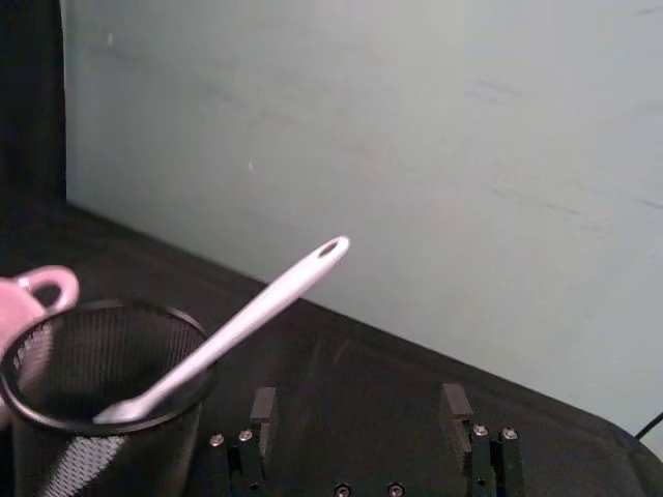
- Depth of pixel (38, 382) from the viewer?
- It's roughly 199 millimetres from the lens.
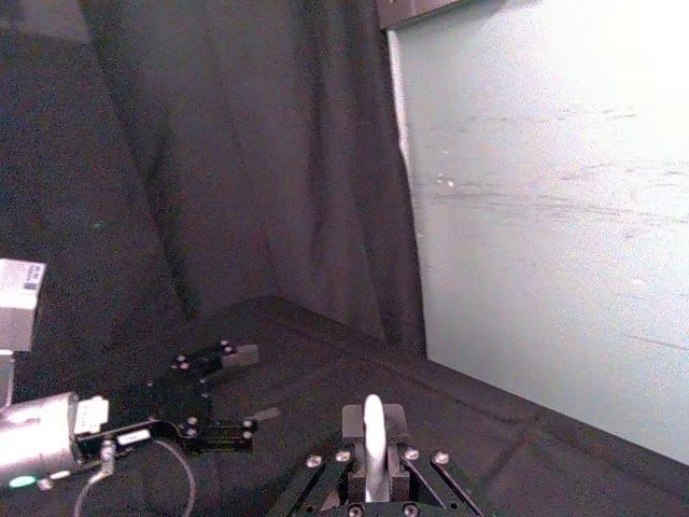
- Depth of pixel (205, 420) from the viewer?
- It's roughly 334 millimetres from the lens.
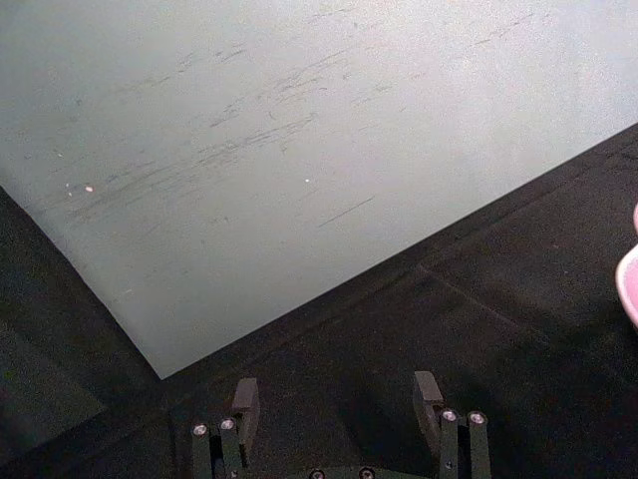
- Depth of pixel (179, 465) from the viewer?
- It's roughly 314 millimetres from the lens.
